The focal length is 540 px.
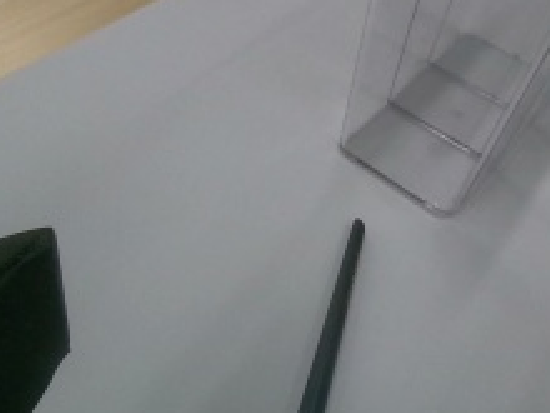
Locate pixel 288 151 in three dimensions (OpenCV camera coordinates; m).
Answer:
(0.006, -0.024, 0.236)

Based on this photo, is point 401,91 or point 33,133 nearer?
point 401,91

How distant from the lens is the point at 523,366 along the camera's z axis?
18.3 cm

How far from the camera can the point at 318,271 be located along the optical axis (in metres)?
0.200

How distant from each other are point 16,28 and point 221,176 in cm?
17.2

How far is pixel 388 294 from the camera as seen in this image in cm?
19.7

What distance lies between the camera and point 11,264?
0.237 feet

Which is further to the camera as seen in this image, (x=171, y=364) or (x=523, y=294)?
(x=523, y=294)

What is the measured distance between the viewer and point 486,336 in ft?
0.620

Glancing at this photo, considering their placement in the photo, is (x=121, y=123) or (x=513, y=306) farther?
(x=121, y=123)

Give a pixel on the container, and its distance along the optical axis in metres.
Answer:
[483, 48], 0.168 metres

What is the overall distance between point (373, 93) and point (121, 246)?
11.0cm

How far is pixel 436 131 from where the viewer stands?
198 mm

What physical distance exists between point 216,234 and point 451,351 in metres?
0.094

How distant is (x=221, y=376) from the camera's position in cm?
17.3

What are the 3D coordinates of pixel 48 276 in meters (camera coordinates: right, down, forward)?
(-0.033, 0.010, 0.080)

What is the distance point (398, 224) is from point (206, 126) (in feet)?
0.308

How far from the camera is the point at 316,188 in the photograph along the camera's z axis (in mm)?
225
